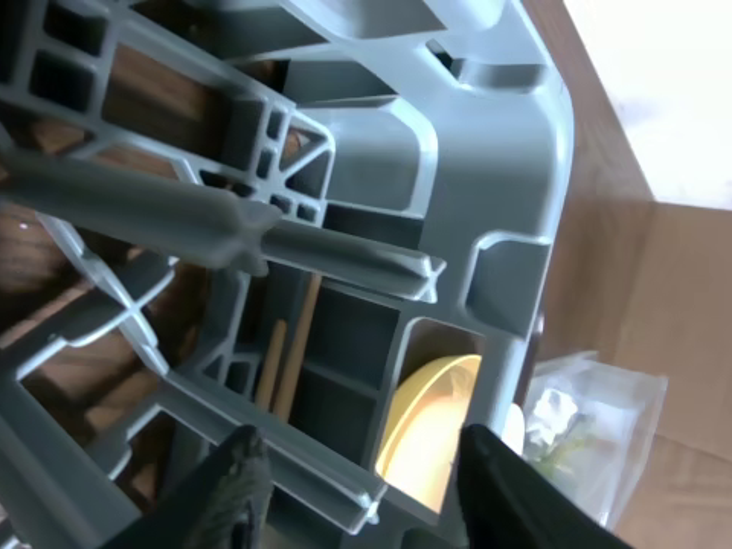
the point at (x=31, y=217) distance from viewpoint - 12 cm
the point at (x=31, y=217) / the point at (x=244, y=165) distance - 6 cm
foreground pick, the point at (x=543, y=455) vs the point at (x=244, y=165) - the point at (x=244, y=165)
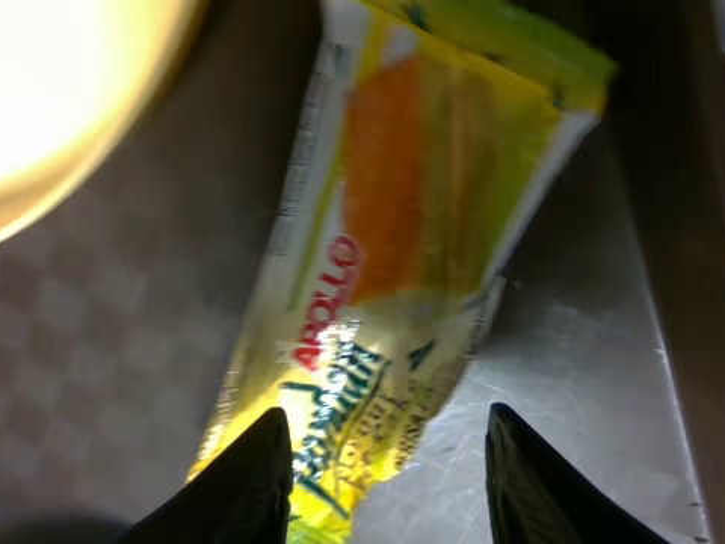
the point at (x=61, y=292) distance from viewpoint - 13 cm
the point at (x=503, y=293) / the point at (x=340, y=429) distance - 5 cm
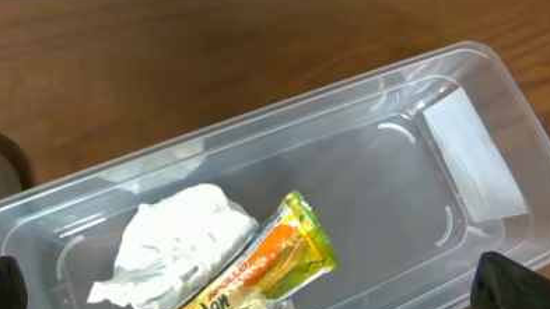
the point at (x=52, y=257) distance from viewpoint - 30 cm
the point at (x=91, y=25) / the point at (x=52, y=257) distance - 18 cm
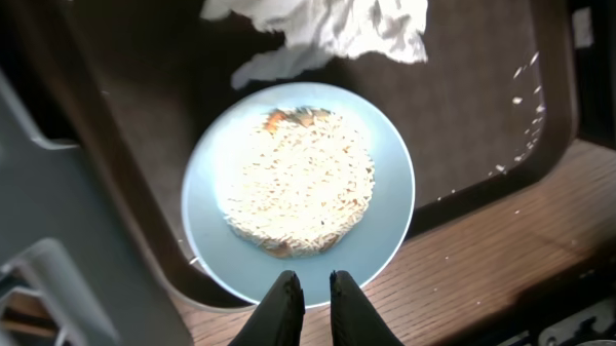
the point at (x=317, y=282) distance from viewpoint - 20 cm
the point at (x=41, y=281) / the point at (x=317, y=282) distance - 13 cm
